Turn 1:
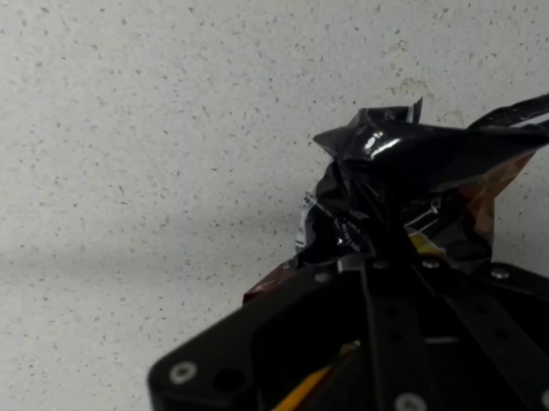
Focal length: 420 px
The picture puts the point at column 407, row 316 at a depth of 9.2 cm.
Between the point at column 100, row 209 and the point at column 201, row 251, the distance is 6.6 cm.
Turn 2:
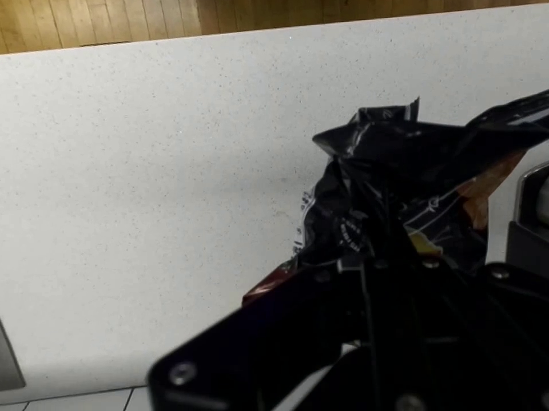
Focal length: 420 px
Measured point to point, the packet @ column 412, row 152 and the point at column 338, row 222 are 3.9 cm apart.
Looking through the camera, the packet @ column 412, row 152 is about 14.8 cm away.
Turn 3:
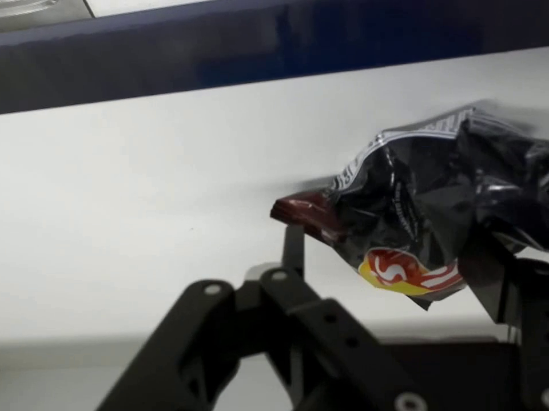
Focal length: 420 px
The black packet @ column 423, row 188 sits 14.9 cm from the camera.
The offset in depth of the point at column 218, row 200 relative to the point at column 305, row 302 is 11.1 cm.
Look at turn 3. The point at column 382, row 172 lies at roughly 16.2 cm from the camera.
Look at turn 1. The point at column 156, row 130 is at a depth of 24.5 cm.
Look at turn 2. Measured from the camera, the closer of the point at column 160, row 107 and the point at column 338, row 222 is the point at column 338, row 222.
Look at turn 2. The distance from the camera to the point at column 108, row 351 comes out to 81.6 cm.
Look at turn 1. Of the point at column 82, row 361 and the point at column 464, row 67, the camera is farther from the point at column 82, row 361.
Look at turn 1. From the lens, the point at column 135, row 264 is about 27.6 cm away.
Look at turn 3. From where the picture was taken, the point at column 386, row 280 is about 18.1 cm away.
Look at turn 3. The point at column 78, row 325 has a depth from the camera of 36.5 cm.
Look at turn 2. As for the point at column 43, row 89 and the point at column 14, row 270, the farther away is the point at column 14, row 270.
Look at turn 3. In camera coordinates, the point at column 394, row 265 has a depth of 17.5 cm.
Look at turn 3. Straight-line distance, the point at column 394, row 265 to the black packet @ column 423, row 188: 4.1 cm.
